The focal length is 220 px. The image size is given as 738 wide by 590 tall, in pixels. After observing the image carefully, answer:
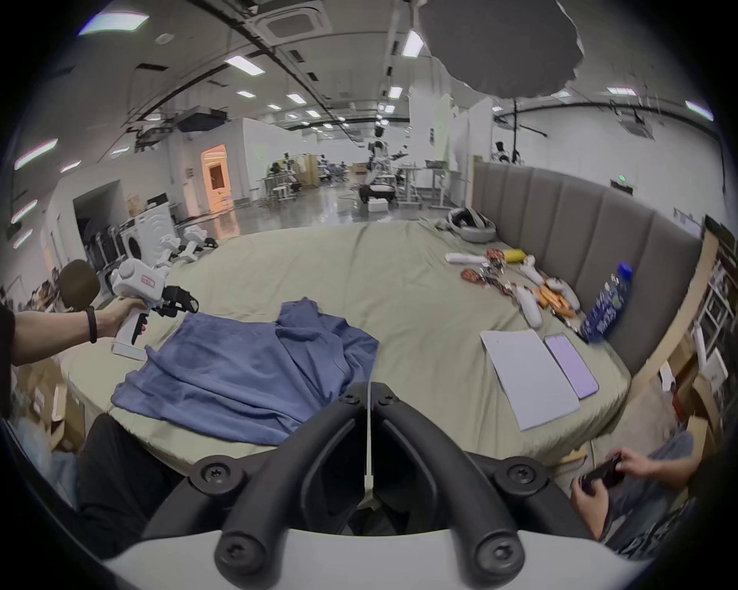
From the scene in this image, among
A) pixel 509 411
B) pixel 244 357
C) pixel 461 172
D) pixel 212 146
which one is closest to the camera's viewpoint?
pixel 509 411

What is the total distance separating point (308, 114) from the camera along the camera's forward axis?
18.623 feet

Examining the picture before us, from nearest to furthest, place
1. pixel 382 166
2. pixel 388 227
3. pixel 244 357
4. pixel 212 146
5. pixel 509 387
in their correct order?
pixel 509 387 < pixel 244 357 < pixel 388 227 < pixel 382 166 < pixel 212 146

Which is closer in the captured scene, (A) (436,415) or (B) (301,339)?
(A) (436,415)

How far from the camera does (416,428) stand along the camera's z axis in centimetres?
7.0

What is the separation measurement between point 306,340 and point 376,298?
20.3 cm

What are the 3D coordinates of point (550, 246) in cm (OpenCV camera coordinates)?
(59.0, -16.0, 54.2)

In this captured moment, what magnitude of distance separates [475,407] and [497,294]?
35.2 cm

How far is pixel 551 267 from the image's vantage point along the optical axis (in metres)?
0.548

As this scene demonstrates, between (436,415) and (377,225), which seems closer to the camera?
(436,415)

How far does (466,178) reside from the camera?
117.52 inches

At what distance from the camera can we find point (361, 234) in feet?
3.108

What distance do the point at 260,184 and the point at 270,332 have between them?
7497 mm

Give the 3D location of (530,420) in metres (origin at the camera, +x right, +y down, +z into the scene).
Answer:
(0.249, 0.194, 0.241)

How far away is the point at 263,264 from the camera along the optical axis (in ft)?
2.463

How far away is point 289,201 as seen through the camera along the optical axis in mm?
5332

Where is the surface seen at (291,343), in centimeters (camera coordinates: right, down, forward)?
(-15.3, 9.5, 41.0)

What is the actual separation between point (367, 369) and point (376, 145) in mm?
4268

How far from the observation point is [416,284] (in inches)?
23.06

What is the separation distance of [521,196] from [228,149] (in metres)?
8.129

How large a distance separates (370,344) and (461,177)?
12.645 feet

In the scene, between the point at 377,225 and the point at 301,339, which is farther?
the point at 377,225

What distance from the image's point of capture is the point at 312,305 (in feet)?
1.680
